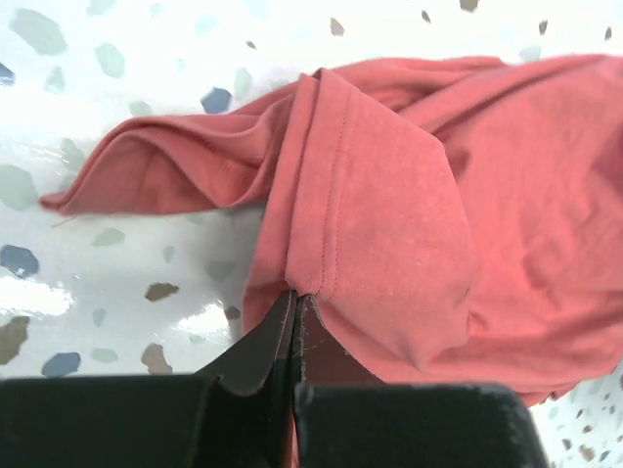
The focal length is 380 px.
Estimate the camera's range to the red t-shirt at pixel column 390, row 215. Tell me briefly.
Answer:
The depth is 17.1 centimeters.
Is the surface at column 66, row 63 or is the surface at column 483, row 19 the farther one from the camera? Tell me briefly.
Answer:
I'd go with the surface at column 483, row 19.
Less than 10 centimeters from the camera: is that where the surface at column 587, row 422 is?
Answer:
No.
